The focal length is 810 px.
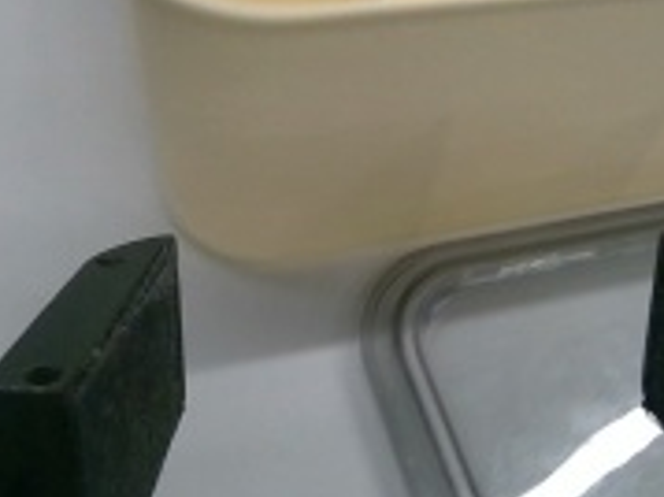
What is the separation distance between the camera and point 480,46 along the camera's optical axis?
150 millimetres

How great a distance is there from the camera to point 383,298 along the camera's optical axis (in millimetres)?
190

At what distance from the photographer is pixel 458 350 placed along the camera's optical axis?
0.606 feet

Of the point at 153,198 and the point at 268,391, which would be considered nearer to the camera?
the point at 268,391

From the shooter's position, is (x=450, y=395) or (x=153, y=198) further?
(x=153, y=198)

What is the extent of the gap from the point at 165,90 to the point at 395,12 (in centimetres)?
4.7

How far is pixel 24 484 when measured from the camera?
69mm

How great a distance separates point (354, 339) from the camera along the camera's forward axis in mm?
183

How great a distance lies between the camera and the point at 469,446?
6.71 inches

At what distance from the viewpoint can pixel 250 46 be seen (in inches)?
5.37

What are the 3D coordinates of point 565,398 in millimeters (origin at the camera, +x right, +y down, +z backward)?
(52, 34, -180)

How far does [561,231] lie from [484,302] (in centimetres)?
3.0

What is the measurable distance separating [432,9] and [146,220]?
0.310 ft

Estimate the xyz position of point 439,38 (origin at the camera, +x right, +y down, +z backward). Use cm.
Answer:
(1.9, -3.8, -14.5)

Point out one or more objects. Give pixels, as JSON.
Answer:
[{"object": "glass tray", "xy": [421, 339]}]

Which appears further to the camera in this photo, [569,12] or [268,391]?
[268,391]

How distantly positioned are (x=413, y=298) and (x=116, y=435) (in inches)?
4.76

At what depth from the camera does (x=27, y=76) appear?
0.23 metres
